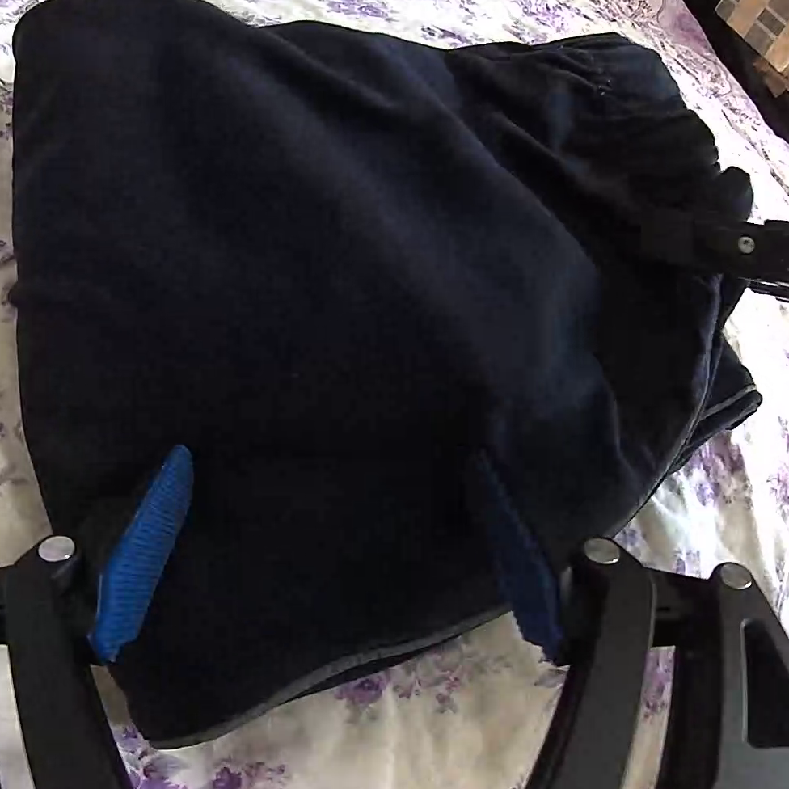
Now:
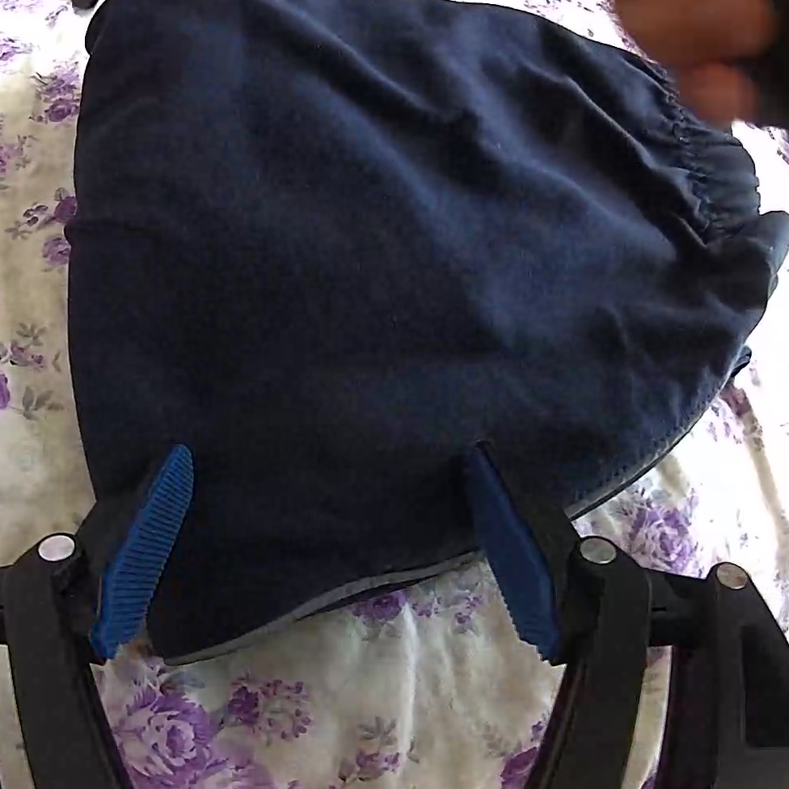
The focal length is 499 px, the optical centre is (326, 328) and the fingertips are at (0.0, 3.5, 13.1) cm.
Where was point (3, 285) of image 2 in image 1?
out of view
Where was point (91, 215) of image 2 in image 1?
[31, 262]
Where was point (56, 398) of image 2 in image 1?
[19, 472]
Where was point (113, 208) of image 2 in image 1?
[53, 253]
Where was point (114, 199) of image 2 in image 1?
[54, 243]
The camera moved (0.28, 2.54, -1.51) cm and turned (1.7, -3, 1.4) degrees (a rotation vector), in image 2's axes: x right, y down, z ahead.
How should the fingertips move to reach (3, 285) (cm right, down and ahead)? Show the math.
Same point in image 1: out of view, so can't triangulate
Depth ~ 14.7 cm
Right of the camera ~ -11.2 cm
Down from the camera ~ -1.5 cm
From the fingertips = (right, down, depth) - fingertips = (-11.2, -1.5, 14.7) - (0.0, 3.5, 13.1) = (-11.2, -5.0, 1.6) cm
Between the fingers? no
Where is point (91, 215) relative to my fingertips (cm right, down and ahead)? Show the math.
Same point in image 1: (31, 262)
Lens distortion: too large to triangulate
Depth ~ 12.8 cm
Right of the camera ~ -6.7 cm
Down from the camera ~ -3.2 cm
From the fingertips = (right, down, depth) - fingertips = (-6.7, -3.2, 12.8) - (0.0, 3.5, 13.1) = (-6.7, -6.7, -0.3) cm
Between the fingers? no
